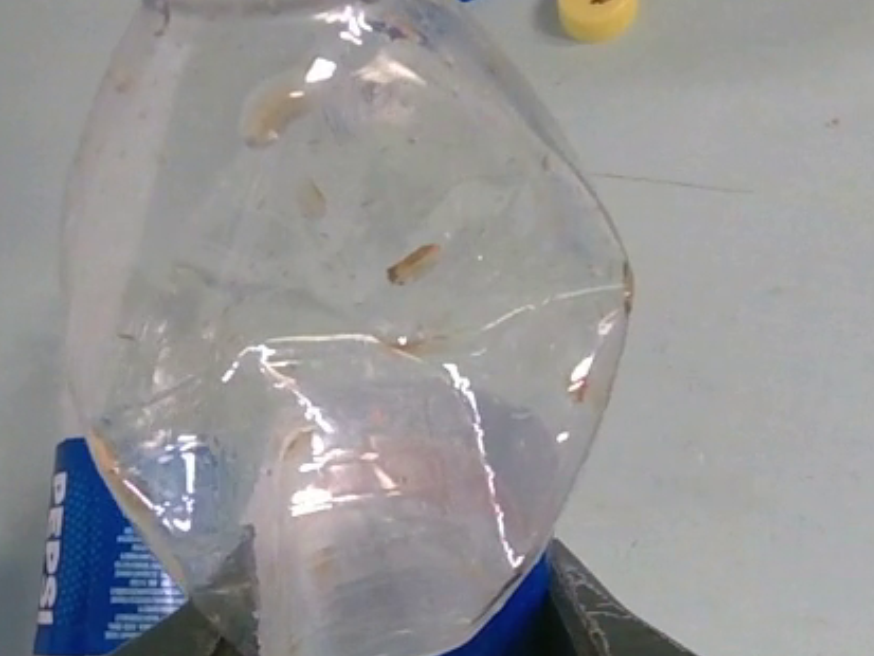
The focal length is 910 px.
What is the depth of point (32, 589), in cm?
37.9
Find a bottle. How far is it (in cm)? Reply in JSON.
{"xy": [337, 219], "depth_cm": 9.1}
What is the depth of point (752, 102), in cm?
33.2
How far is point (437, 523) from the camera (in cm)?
9.7
